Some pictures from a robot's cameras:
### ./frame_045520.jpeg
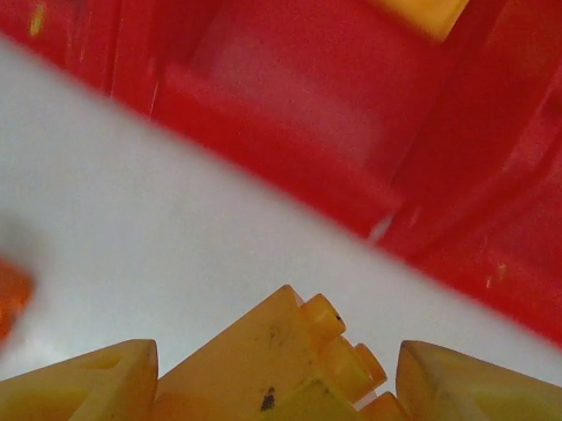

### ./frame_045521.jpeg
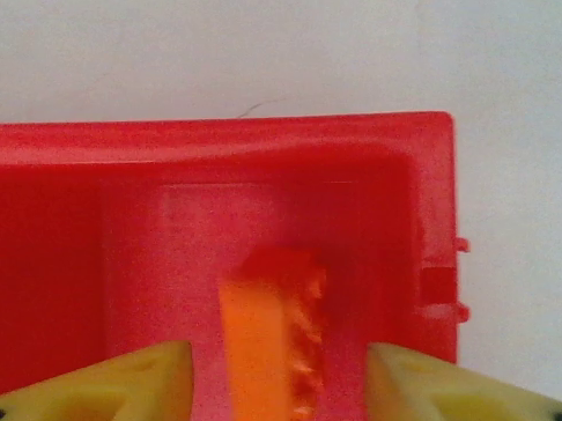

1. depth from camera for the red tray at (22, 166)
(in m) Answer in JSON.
{"estimate_m": 0.095}
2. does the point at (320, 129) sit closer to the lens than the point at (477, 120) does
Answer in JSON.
{"estimate": true}
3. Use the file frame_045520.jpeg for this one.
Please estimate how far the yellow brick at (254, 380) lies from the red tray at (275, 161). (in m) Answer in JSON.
{"estimate_m": 0.088}
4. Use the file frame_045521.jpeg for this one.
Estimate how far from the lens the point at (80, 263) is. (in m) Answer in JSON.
{"estimate_m": 0.151}
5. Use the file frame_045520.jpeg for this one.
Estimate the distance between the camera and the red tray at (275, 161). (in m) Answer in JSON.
{"estimate_m": 0.153}
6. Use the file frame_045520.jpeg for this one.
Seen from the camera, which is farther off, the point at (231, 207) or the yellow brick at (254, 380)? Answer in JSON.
{"estimate": "point at (231, 207)"}
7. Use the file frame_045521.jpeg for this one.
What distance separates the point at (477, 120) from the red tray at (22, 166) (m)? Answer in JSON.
{"estimate_m": 0.146}
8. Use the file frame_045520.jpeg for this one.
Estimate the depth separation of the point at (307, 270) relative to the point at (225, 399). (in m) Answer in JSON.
{"estimate_m": 0.119}
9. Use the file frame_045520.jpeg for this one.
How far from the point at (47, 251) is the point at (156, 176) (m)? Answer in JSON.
{"estimate_m": 0.055}
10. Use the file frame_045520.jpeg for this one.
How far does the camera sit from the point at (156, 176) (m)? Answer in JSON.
{"estimate_m": 0.188}
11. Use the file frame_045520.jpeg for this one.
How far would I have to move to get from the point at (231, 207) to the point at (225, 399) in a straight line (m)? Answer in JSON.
{"estimate_m": 0.120}
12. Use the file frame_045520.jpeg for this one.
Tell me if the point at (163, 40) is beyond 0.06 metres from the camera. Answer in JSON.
{"estimate": true}
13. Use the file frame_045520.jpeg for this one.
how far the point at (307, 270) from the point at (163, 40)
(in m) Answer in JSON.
{"estimate_m": 0.108}
